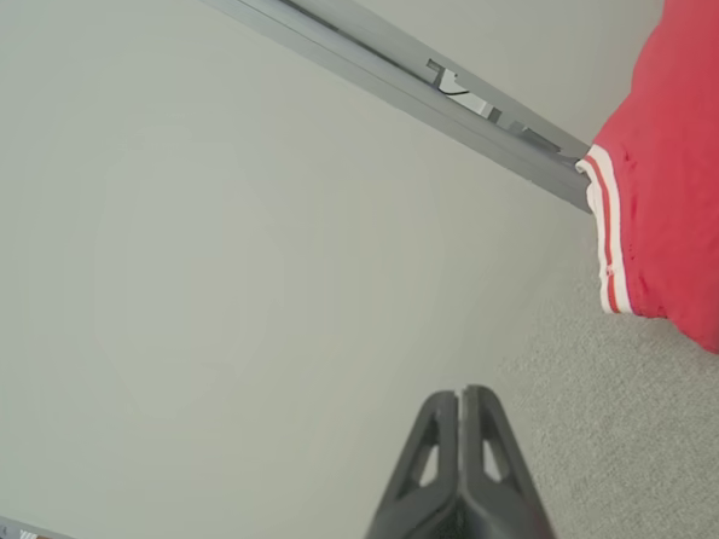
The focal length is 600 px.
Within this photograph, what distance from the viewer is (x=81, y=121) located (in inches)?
28.14

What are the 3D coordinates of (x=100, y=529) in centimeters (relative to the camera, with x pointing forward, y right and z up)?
(109.7, -45.0, -45.9)

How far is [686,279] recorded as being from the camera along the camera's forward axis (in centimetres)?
21.2

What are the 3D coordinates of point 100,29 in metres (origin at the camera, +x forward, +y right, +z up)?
(0.662, -0.259, 0.244)

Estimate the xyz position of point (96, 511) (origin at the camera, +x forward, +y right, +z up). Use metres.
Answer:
(1.071, -0.446, -0.416)

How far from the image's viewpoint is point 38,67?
68.6 centimetres

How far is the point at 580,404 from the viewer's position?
0.290 meters

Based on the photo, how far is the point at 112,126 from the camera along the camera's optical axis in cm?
71.5

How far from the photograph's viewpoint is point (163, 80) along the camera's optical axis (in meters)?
0.686

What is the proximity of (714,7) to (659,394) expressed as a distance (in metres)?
0.157

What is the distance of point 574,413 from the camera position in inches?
11.45

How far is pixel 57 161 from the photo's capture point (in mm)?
741

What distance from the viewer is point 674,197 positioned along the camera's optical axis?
0.220m
